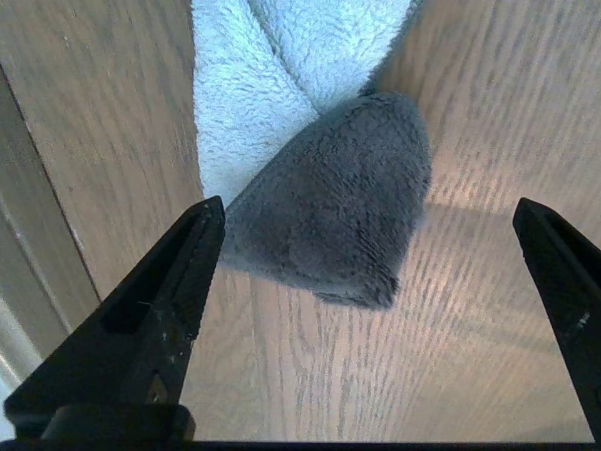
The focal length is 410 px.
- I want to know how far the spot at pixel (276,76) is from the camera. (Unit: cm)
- Estimated at 16.3 cm.
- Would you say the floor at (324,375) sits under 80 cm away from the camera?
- yes
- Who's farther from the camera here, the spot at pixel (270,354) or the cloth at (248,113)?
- That's the spot at pixel (270,354).
